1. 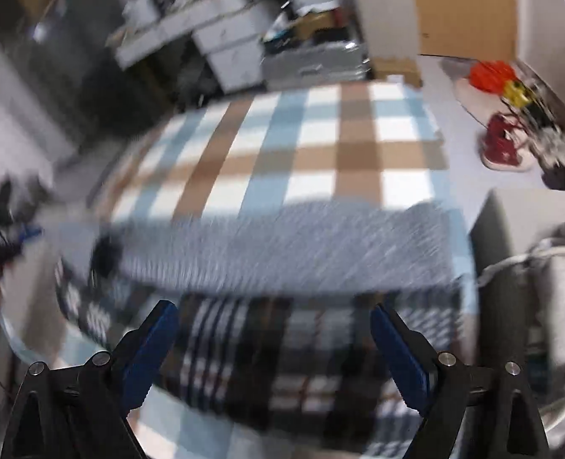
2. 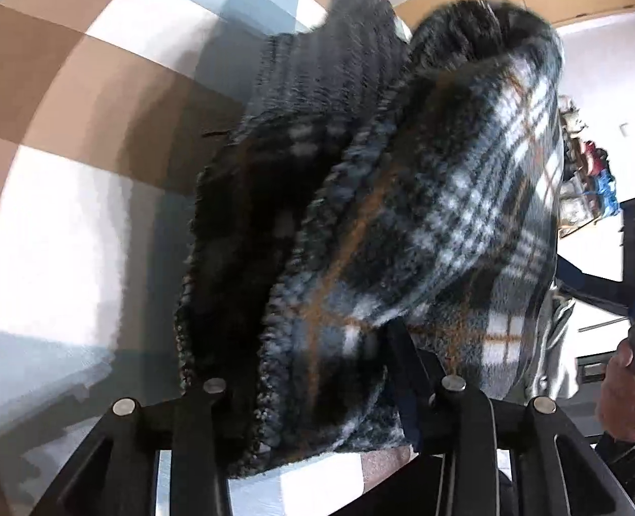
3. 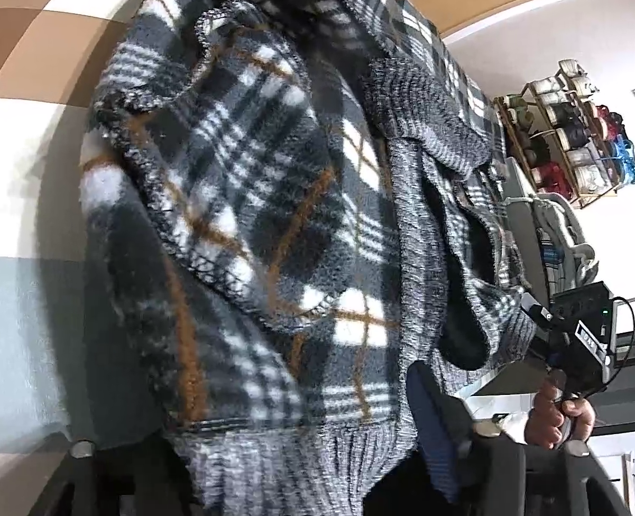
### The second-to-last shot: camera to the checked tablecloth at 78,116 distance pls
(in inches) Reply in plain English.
Roughly 3.7 inches.

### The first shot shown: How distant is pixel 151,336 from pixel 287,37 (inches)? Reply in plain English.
That's roughly 44.3 inches.

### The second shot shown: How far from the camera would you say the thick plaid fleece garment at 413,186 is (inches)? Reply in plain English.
Depth: 3.3 inches.

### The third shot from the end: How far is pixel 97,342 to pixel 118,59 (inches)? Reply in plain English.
About 65.2 inches apart.

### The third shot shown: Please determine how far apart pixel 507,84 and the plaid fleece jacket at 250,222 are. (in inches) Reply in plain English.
Best guess: 82.4 inches.

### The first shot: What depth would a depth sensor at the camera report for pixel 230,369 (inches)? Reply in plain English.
That's 8.0 inches.

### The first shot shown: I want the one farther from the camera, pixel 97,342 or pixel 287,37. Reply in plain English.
Probably pixel 287,37.

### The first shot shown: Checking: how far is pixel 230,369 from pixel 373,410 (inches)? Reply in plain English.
The distance is about 5.0 inches.

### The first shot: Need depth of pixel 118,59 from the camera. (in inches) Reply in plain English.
Roughly 43.7 inches from the viewpoint.

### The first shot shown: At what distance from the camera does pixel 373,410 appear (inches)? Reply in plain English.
I'd estimate 6.1 inches.

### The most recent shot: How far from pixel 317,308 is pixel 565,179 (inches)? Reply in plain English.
Roughly 60.9 inches.

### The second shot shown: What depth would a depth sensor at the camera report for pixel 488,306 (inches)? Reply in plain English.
That's 5.1 inches.

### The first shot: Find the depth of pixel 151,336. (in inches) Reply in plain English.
3.4 inches or so.

